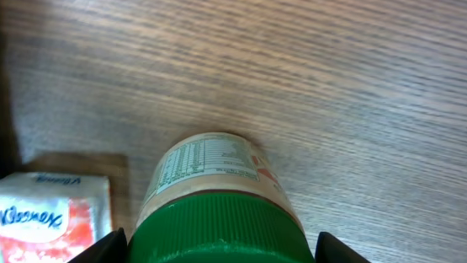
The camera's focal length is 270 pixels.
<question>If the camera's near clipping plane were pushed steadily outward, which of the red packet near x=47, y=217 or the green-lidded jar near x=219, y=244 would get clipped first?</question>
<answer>the green-lidded jar</answer>
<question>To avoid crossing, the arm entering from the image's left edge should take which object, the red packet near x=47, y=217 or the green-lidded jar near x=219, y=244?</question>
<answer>the red packet</answer>
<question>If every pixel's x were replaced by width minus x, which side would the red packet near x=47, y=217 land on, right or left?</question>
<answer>right</answer>
